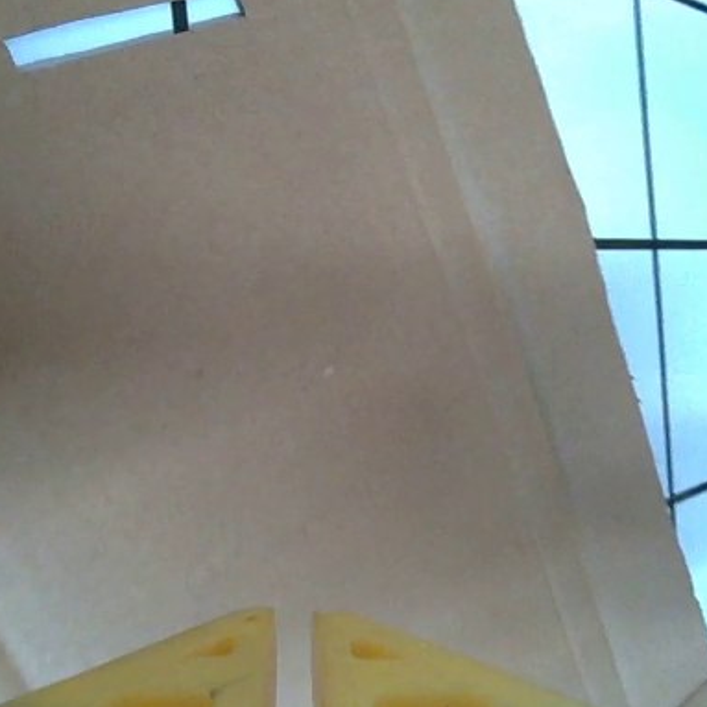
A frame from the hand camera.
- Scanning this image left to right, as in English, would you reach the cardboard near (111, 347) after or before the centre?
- Before
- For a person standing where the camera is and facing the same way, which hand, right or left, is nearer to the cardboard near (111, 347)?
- Left
